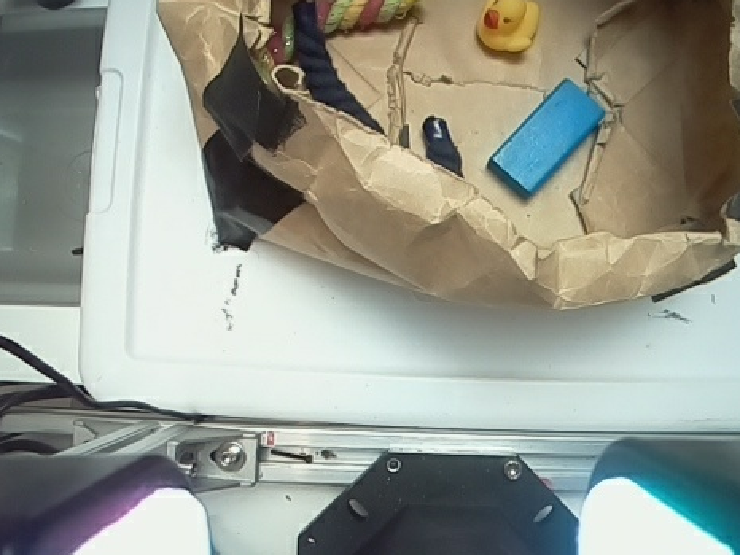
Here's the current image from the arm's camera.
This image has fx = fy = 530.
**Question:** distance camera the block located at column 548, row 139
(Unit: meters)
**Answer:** roughly 0.278 m

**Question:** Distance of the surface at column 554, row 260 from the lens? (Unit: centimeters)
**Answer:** roughly 17.4 cm

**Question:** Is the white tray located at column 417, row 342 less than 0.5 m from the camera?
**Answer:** yep

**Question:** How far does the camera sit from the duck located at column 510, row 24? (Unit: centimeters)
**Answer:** roughly 27.8 cm

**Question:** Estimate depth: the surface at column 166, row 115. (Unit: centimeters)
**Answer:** roughly 29.5 cm

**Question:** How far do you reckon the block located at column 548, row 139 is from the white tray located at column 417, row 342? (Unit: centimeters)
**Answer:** roughly 12.8 cm

